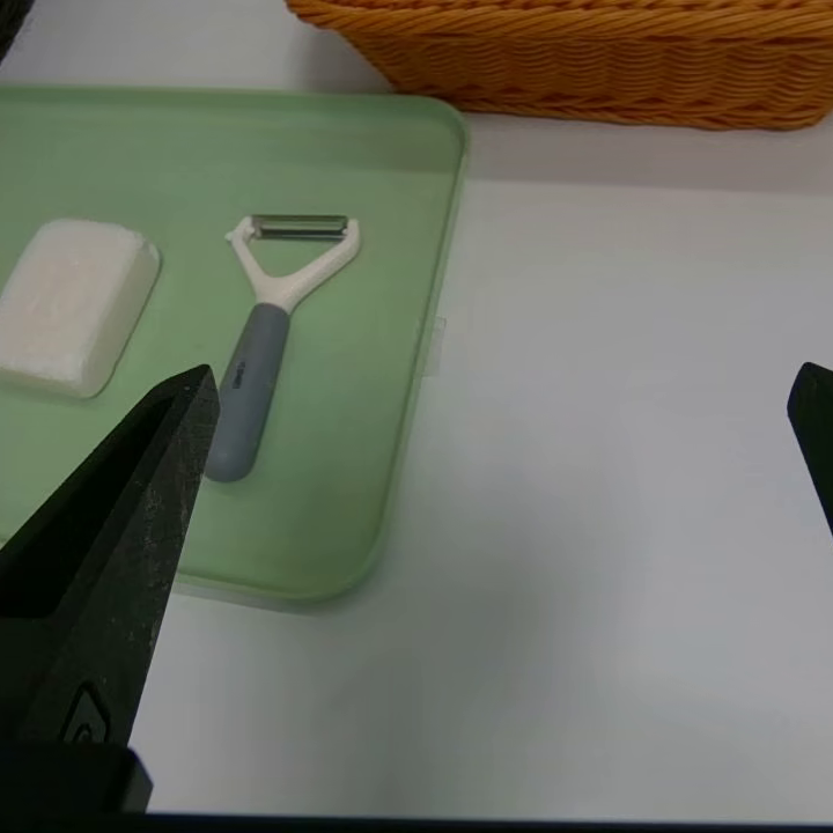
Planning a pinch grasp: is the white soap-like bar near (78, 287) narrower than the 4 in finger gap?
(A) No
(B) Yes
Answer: (B)
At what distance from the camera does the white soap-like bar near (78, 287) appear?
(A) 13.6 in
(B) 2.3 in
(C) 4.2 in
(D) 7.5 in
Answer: (A)
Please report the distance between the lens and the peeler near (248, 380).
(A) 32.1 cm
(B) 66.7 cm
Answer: (A)
